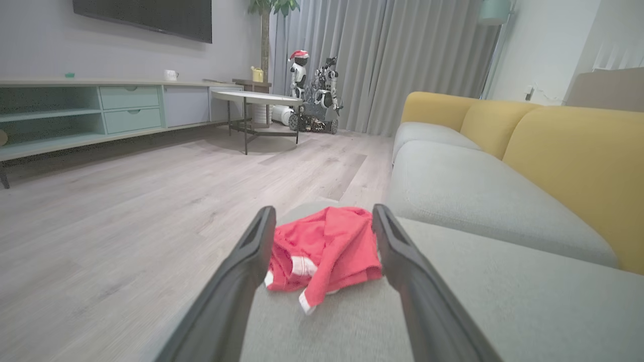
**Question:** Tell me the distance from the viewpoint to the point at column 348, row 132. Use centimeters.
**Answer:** Roughly 361.9 centimeters.

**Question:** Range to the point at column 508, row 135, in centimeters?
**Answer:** I'd estimate 146.7 centimeters.

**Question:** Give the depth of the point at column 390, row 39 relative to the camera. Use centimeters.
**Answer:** The point at column 390, row 39 sits about 330.5 centimeters away.

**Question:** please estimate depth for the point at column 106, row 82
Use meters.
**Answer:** Estimated at 1.394 meters.

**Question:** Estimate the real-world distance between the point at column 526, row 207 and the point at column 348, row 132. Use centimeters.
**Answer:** That's roughly 308.5 centimeters.

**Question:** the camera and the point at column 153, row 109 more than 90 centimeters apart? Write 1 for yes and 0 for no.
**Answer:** 1

